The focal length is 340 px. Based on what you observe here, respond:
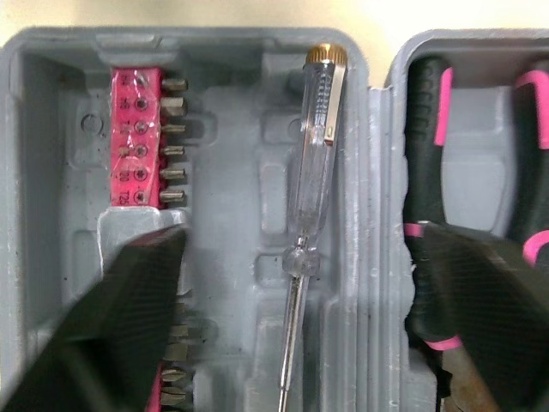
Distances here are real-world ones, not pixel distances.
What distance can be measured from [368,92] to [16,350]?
14.4cm

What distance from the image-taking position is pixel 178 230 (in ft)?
0.320

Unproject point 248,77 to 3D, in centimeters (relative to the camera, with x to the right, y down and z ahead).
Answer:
(-1.0, -4.6, 12.0)

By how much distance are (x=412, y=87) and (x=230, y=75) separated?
0.208ft

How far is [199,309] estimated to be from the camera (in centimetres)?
12.3

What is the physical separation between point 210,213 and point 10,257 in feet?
0.215

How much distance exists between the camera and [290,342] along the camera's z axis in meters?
0.118

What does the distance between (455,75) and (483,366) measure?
9.6 cm

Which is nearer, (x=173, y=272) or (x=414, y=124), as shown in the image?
(x=173, y=272)

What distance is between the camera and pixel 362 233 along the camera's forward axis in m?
0.113

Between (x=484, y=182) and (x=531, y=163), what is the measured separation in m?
0.016

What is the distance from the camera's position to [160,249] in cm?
8.0

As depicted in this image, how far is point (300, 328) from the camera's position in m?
0.118

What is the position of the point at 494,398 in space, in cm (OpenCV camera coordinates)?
(4.5, 4.0, 7.0)

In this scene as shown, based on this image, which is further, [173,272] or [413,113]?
[413,113]

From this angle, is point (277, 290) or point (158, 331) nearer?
point (158, 331)

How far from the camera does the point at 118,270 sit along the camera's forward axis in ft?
0.223

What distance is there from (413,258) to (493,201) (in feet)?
0.124

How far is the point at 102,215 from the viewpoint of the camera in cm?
10.9

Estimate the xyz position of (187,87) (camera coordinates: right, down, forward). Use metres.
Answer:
(-0.032, -0.041, 0.118)

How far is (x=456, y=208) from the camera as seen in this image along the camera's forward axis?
12.1cm
